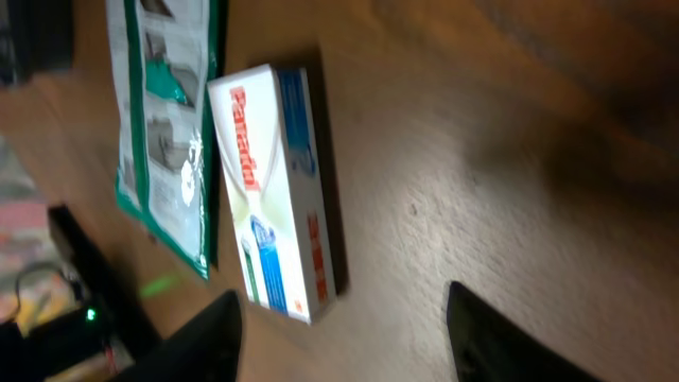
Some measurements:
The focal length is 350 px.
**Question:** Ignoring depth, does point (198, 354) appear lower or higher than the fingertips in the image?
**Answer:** Lower

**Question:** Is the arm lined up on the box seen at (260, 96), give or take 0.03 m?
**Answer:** Nope

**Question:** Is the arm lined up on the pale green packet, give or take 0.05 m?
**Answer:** Nope

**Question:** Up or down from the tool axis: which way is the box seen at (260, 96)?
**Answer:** Up

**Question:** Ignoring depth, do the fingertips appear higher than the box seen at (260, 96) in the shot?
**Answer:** Nope

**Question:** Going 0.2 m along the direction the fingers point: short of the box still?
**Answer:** Nope

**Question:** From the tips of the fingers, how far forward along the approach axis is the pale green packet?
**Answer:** 0.145 m

